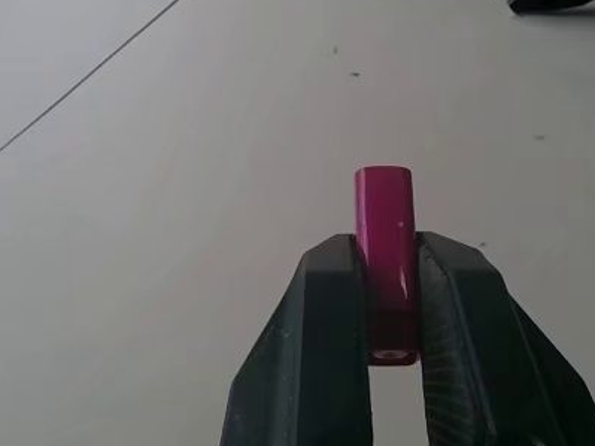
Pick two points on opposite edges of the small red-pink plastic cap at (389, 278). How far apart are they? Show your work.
Physical size ≈ 3.3 cm
Edges: (380, 166), (397, 364)
Size in the image = √((397 - 380)² + (364 - 166)²) = 199 px
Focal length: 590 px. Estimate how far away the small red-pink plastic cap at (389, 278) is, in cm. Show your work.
Depth = focal length × physical size / size in the image = 590 × 3.3 / 199 = 9.8 cm
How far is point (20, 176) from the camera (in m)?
0.219
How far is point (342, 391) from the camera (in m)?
0.062
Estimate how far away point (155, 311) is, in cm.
17.2
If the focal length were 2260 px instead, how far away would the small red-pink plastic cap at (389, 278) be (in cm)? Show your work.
Depth = focal length × physical size / size in the image = 2260 × 3.3 / 199 = 37.5 cm
